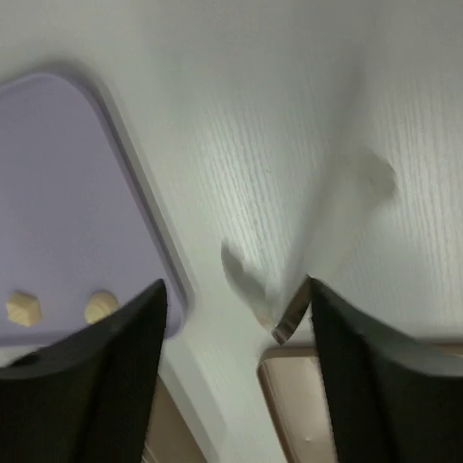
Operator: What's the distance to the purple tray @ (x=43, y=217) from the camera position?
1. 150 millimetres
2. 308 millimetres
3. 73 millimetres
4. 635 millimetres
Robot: 2
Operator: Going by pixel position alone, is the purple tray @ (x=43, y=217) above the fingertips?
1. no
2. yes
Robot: 2
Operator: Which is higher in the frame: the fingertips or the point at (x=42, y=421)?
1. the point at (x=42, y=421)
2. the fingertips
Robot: 2
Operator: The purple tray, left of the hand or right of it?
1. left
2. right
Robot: 1
